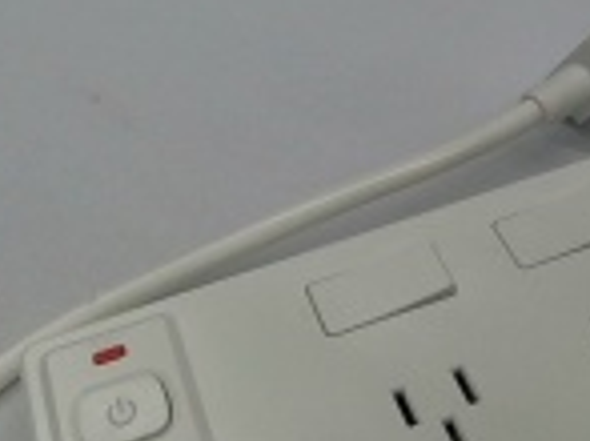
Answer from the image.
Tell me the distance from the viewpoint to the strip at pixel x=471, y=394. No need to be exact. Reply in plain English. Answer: The camera is 17 centimeters from the strip at pixel x=471, y=394.
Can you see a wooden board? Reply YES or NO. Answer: NO.
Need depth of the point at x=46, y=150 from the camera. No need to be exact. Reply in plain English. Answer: Its depth is about 25 centimeters.
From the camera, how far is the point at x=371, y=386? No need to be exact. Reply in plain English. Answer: The depth is 17 centimeters.
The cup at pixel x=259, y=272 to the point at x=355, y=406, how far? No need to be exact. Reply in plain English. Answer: This photo doesn't show any cup.
